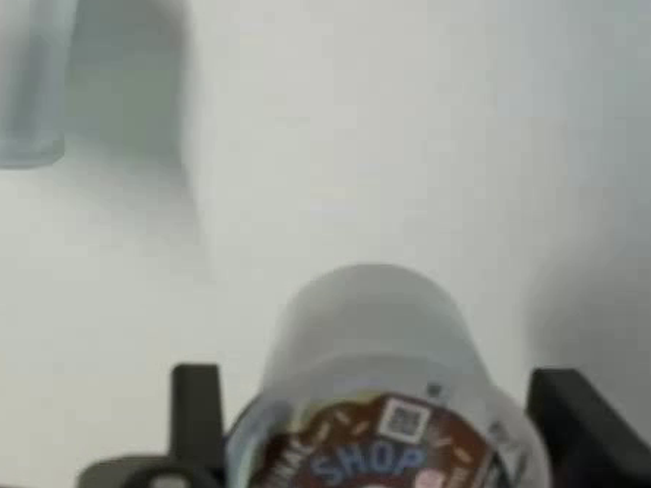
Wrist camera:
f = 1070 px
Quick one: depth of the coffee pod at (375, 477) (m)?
I'd estimate 0.146m.
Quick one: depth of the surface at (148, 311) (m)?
I'd estimate 0.288m.
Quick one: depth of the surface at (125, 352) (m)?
I'd estimate 0.296m.
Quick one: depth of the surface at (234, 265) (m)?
I'd estimate 0.280m.
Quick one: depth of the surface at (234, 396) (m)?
I'd estimate 0.303m.
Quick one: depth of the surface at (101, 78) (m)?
I'd estimate 0.253m.
